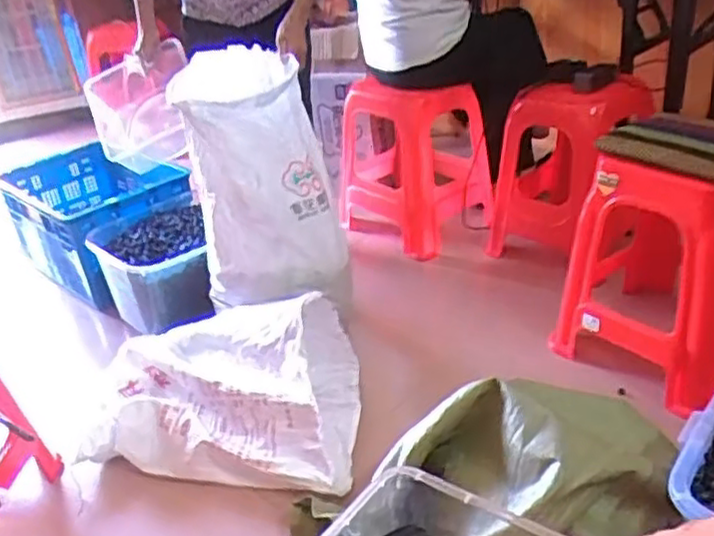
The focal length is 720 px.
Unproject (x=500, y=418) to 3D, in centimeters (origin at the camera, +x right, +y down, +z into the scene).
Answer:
(22.2, 23.3, 111.3)

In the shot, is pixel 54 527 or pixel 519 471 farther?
pixel 54 527

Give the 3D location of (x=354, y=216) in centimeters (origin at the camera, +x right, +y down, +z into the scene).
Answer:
(-0.8, -16.7, 233.9)

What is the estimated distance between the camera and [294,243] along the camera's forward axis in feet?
4.782

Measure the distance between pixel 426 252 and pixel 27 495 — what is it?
46.46 inches

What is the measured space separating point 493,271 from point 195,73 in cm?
98.2

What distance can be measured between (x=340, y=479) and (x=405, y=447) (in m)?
0.242

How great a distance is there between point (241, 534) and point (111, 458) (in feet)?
1.116

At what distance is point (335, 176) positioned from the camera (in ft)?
8.019

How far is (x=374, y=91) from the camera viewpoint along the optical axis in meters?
2.086

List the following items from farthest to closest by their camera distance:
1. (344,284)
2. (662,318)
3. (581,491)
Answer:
(662,318) → (344,284) → (581,491)

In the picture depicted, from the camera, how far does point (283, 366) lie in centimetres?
140.3

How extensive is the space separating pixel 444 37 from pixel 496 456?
1.480 m

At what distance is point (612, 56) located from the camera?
8.434 ft

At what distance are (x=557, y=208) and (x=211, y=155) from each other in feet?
3.445

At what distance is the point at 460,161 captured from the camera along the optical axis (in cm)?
215.9

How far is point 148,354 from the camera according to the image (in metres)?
1.561

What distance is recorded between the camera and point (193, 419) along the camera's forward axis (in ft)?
4.633

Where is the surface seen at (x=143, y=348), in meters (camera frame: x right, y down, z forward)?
(-0.466, 0.176, 1.569)

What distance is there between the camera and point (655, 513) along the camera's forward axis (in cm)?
105.4

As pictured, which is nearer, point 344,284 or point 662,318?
point 344,284

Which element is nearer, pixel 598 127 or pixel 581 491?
pixel 581 491

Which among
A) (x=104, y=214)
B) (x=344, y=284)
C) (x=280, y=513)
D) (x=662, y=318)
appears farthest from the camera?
(x=662, y=318)
